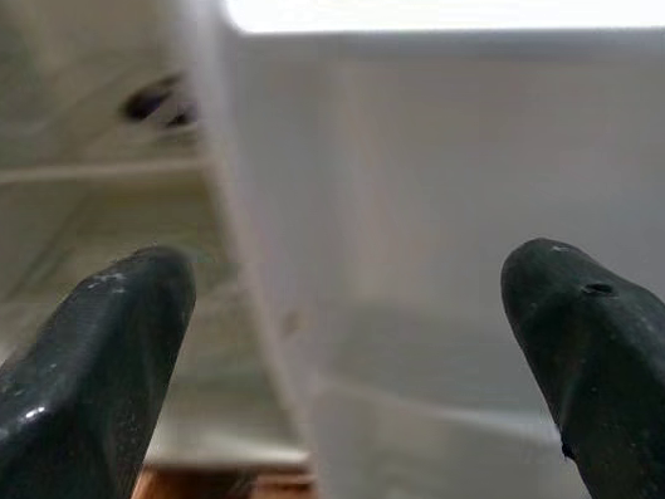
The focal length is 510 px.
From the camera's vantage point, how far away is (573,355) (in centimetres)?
8.0

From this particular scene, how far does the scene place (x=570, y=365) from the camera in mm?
82

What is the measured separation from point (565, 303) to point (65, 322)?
74 millimetres

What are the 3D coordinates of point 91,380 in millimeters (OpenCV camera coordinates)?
(-29, 16, 62)

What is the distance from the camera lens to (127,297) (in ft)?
0.235

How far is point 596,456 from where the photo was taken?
7.6 cm

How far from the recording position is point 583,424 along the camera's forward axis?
7.8 centimetres

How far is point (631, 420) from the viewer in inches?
2.65

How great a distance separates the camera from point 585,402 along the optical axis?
0.077m

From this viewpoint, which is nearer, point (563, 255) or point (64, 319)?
point (64, 319)

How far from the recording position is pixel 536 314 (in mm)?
92

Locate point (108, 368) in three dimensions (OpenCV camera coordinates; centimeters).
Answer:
(-2.9, 1.5, 6.6)

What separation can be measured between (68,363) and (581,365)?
0.233 feet

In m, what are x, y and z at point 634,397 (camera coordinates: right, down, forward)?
(0.038, 0.019, 0.067)

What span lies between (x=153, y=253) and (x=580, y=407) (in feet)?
0.244

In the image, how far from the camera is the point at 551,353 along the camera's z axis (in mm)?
87

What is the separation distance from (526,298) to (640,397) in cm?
3.2

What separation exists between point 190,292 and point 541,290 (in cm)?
6.5

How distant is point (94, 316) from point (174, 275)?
0.022 m
